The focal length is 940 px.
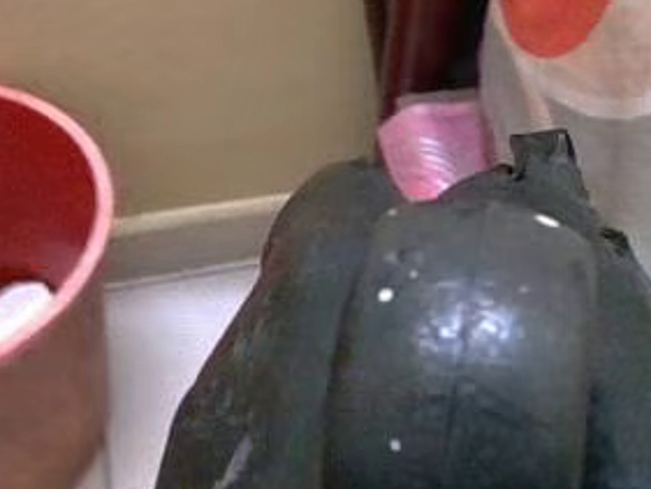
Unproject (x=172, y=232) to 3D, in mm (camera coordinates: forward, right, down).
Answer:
(885, -140, -12)

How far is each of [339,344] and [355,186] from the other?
0.070ft

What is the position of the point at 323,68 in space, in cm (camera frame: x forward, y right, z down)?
(76.9, -0.1, -14.6)

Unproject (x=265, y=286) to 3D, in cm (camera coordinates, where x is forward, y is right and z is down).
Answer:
(7.7, -0.5, 0.3)

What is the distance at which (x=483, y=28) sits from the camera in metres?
0.580

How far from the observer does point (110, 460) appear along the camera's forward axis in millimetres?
831

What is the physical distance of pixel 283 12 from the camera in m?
0.716

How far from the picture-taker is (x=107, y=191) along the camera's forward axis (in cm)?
65.5

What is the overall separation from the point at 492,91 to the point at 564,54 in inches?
4.23

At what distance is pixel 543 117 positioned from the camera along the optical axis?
18.91 inches

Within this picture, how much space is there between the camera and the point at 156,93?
29.96 inches

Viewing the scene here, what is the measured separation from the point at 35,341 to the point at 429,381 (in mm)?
591

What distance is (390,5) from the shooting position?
2.012 feet

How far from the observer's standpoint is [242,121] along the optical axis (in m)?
0.801

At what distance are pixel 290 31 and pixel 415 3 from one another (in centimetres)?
16.7

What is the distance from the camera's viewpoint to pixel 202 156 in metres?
0.829

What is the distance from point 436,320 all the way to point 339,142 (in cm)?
79.2
